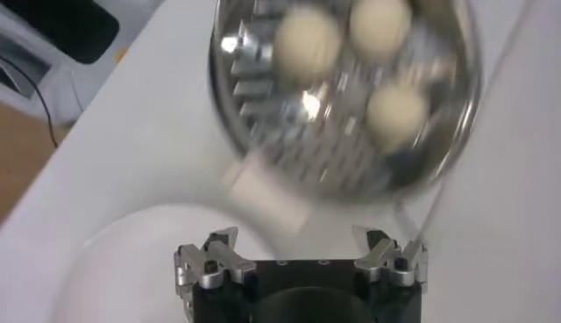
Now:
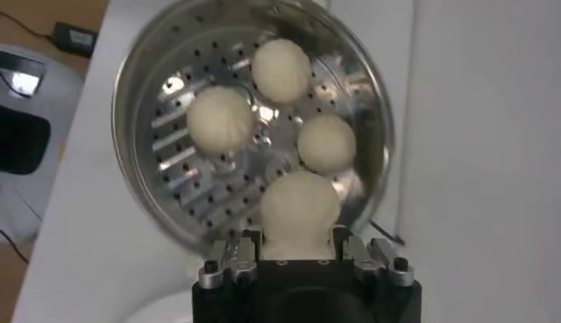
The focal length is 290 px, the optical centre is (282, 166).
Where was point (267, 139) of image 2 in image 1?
[342, 88]
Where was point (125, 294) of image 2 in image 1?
[147, 190]
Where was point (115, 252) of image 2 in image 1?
[151, 147]
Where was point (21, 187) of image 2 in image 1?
[75, 74]
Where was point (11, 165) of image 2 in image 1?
[74, 50]
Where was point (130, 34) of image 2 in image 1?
out of view
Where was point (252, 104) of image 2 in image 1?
[341, 43]
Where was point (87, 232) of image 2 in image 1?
[132, 118]
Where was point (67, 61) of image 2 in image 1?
out of view
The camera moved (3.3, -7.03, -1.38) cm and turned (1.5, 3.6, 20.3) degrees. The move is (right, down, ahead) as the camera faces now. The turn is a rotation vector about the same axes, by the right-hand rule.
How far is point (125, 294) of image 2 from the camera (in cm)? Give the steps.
Same point in image 1: (147, 190)
Lens distortion: small
Corrected for the turn = (147, 190) rotated by (-1.5, -3.6, -20.3) degrees = (143, 249)
Parallax in y = 249 - 294 = -45 px
Pixels from centre = 249 - 166 = 83 px
Depth = (focal length · move down - pixels from centre · move ahead) / parallax = (290 · (-7.03) - 83 · (-1.38)) / (-45) = (-2038.7 - (-114.54)) / (-45) = -1924.16 / (-45) = 42.8 cm
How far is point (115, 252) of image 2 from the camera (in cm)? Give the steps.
Same point in image 1: (151, 147)
Lens distortion: small
Corrected for the turn = (151, 147) rotated by (-1.5, -3.6, -20.3) degrees = (132, 205)
Parallax in y = 205 - 252 = -47 px
Pixels from centre = 205 - 166 = 39 px
Depth = (focal length · move down - pixels from centre · move ahead) / parallax = (290 · (-7.03) - 39 · (-1.38)) / (-47) = (-2038.7 - (-53.82)) / (-47) = -1984.88 / (-47) = 42.2 cm
